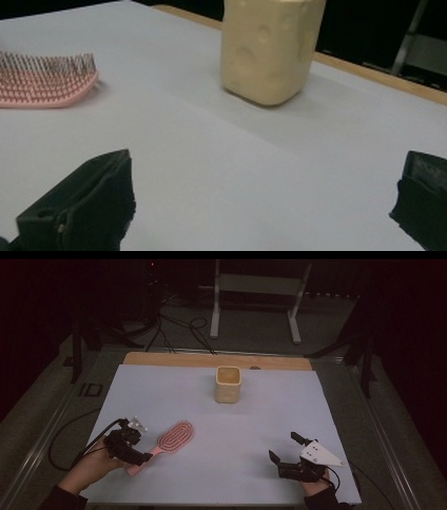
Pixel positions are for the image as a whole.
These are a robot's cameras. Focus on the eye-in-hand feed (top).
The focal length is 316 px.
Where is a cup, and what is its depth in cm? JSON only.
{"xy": [271, 40], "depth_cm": 29.2}
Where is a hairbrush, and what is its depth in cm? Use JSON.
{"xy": [30, 78], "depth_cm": 31.6}
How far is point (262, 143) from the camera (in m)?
0.291
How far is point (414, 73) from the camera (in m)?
1.607
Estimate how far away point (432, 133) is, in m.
0.330
